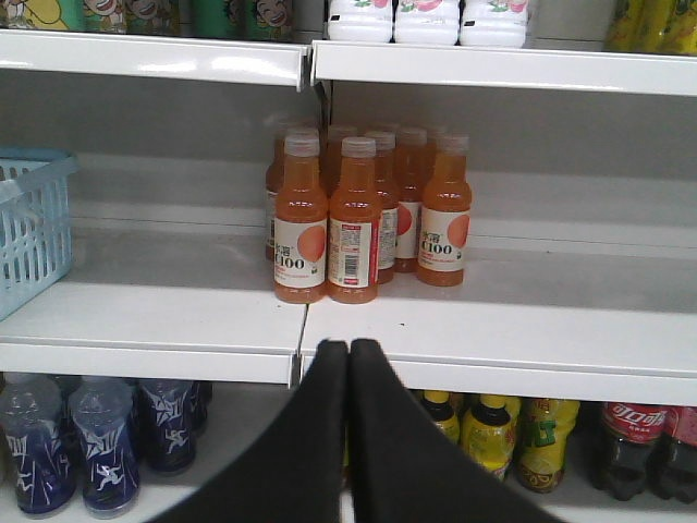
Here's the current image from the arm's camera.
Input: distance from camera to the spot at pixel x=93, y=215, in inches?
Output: about 33.9 inches
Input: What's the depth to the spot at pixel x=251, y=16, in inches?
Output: about 27.2 inches
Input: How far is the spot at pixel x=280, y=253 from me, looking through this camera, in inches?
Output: about 25.2 inches
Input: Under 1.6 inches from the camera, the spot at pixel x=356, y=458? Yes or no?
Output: no
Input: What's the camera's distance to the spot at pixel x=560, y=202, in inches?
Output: about 33.0 inches
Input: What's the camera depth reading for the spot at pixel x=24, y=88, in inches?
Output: about 31.6 inches
